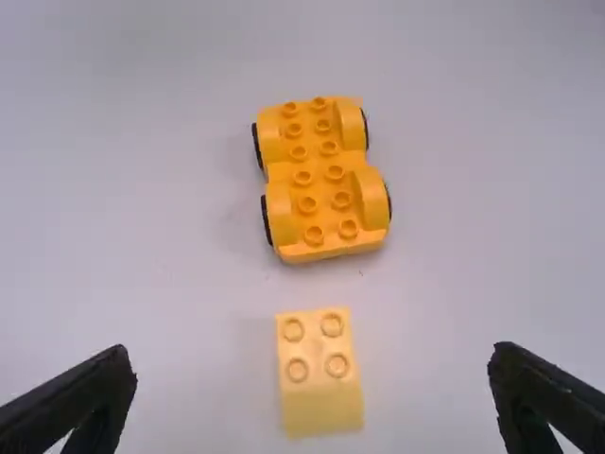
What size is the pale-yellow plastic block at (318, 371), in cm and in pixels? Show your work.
Physical size ≈ 5.1 cm
Edges: (313, 310), (324, 434)
Size in the image = √((324 - 313)² + (434 - 310)²) = 124 px
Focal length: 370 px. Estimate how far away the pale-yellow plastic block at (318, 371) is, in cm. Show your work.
Distance from the camera = focal length × physical size / size in the image = 370 × 5.1 / 124 = 15.2 cm
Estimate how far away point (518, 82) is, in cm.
23.8
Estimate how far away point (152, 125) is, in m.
0.237
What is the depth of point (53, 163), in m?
0.227
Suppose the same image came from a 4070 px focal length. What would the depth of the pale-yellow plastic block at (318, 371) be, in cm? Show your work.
Distance from the camera = focal length × physical size / size in the image = 4070 × 5.1 / 124 = 167.4 cm
